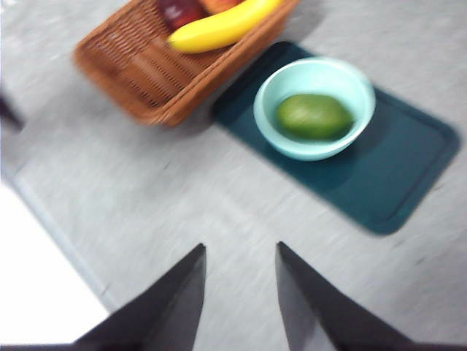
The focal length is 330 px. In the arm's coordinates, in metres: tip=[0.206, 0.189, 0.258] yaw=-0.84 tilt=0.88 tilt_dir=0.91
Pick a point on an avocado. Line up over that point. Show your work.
Avocado: pixel (314, 116)
Going straight down, the gripper lands at: (286, 315)
Offset right in the picture ≈ 0.046 m
Offset up in the picture ≈ 0.189 m
Picture right, in the arm's axes = (cos(yaw), sin(yaw)) = (cos(-0.84), sin(-0.84)) = (0.667, -0.745)
Picture up, in the arm's axes = (-sin(yaw), cos(yaw)) = (0.745, 0.667)
Move = offset right · picture right + offset up · picture up = 0.046 · (0.667, -0.745) + 0.189 · (0.745, 0.667) = (0.171, 0.092) m
New position = tip + move = (0.206, 0.189) + (0.171, 0.092) = (0.377, 0.281) m
Length of the move = √(0.171² + 0.092²) = 0.194 m
Lined up before the move (within 0.02 m)? 0.194 ≥ 0.02, so no
